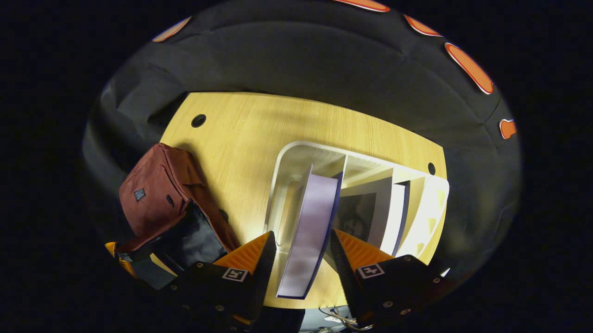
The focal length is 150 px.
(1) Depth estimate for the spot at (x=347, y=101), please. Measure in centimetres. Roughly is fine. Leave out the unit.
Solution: 36
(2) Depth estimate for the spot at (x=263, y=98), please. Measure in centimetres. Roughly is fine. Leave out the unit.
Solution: 41
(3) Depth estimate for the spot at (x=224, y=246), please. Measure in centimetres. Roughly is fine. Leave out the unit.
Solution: 23
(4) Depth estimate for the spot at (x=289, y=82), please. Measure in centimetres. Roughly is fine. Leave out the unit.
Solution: 31
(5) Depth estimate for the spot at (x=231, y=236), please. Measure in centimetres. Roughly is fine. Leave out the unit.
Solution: 28
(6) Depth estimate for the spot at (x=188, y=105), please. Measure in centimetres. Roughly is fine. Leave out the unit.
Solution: 38
